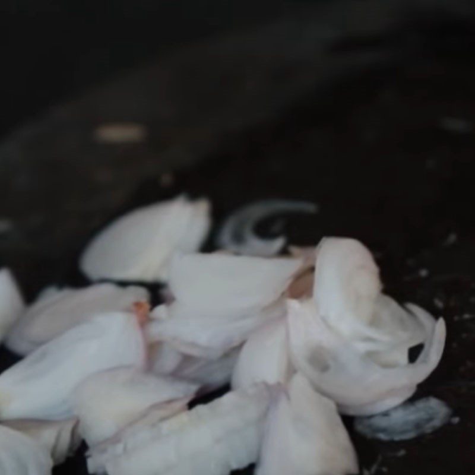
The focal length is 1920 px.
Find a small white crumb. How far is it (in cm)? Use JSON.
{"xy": [120, 133], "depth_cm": 43.5}
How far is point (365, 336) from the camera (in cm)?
32.7
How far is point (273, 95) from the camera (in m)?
0.439
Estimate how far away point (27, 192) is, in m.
0.415
